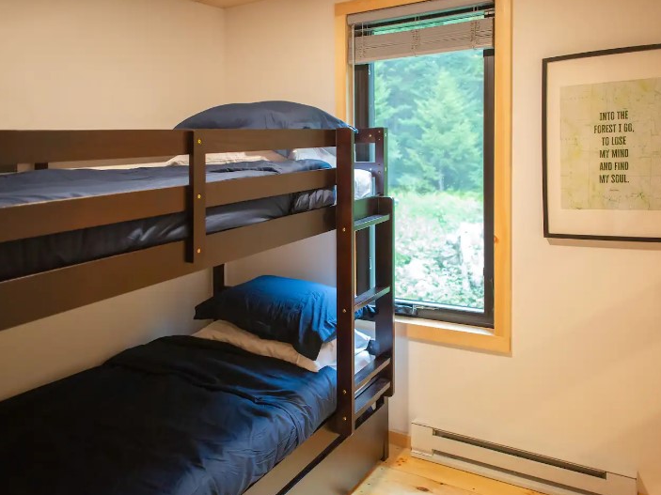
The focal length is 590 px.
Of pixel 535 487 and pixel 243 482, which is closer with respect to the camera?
pixel 243 482

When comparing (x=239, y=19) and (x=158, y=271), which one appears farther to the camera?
(x=239, y=19)

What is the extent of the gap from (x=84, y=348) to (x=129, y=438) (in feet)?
2.92

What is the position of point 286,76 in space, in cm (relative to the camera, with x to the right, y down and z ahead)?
(-22, -86, 297)

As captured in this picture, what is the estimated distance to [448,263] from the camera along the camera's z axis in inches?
106

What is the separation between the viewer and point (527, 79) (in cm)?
234

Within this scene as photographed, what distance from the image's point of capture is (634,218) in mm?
2153

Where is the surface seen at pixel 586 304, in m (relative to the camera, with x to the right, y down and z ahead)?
(1.00, 0.22, 2.31)

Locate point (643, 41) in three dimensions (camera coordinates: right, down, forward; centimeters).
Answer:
(112, -74, 210)

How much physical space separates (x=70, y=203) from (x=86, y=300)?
21 cm

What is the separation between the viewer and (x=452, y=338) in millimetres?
2592

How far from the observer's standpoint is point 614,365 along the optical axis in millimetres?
2268

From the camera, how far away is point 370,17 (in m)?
2.65

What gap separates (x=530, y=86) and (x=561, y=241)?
0.63 meters

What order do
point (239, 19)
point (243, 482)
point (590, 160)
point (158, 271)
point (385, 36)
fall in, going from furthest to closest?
point (239, 19), point (385, 36), point (590, 160), point (243, 482), point (158, 271)

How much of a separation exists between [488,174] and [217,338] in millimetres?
1395

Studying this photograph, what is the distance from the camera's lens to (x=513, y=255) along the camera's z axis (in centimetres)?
244

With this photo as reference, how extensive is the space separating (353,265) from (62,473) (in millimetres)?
1121

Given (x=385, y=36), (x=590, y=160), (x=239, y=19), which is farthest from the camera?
(x=239, y=19)

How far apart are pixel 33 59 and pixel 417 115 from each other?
1618 millimetres

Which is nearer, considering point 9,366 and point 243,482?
point 243,482

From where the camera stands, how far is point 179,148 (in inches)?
56.8

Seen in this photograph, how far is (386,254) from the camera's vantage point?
2.56 m
